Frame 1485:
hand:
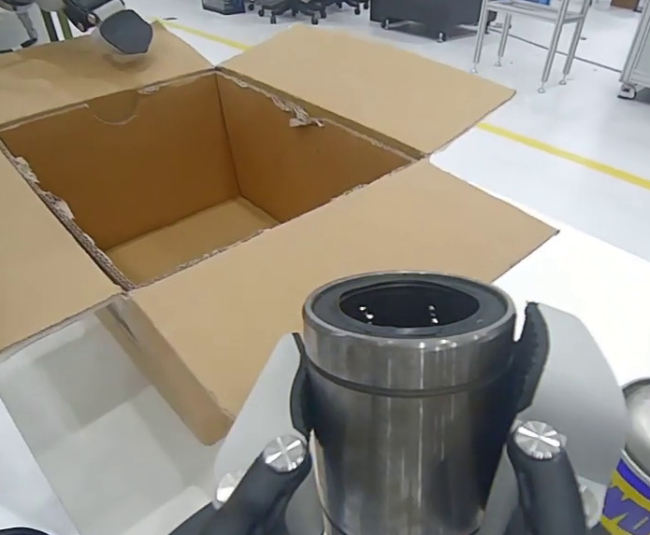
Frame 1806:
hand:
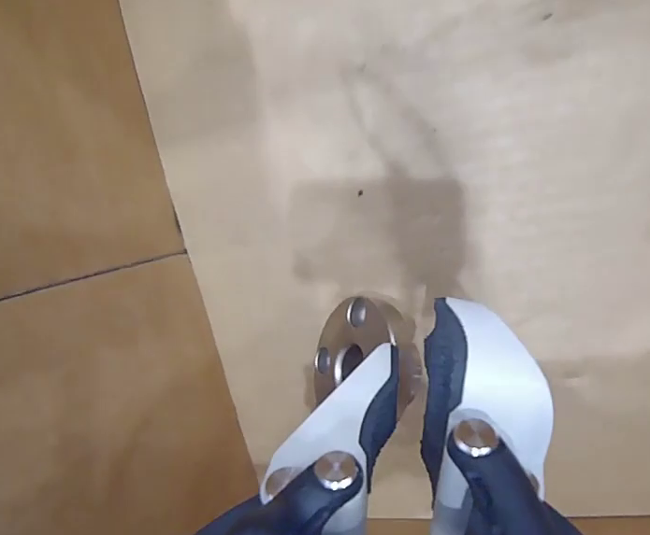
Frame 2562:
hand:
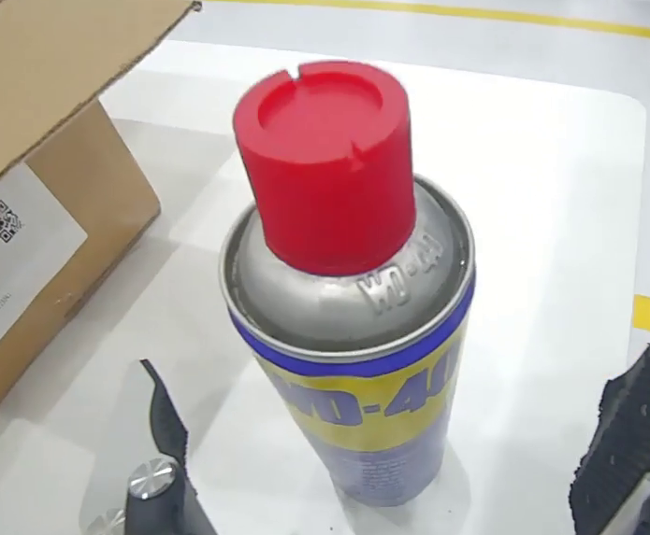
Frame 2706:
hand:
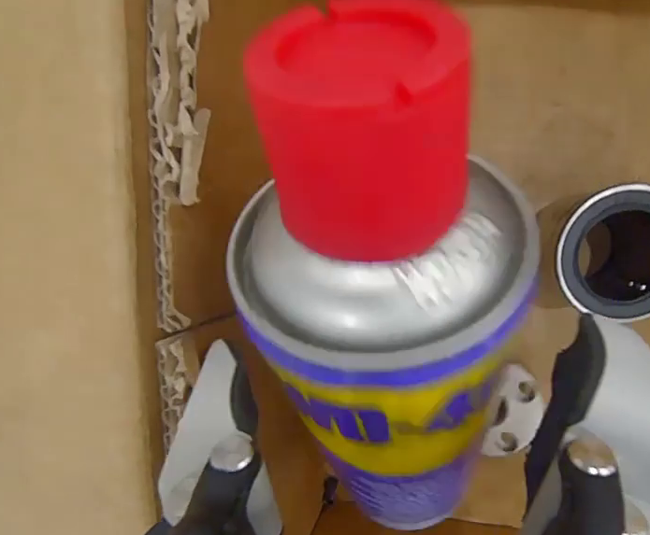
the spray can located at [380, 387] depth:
3.0 inches
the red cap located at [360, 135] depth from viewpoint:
2.3 inches
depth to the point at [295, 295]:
3.1 inches
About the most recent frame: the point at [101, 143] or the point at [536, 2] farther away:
the point at [536, 2]
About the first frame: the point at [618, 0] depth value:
189.0 inches
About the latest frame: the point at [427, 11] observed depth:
2.6 inches
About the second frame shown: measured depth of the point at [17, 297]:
5.1 inches
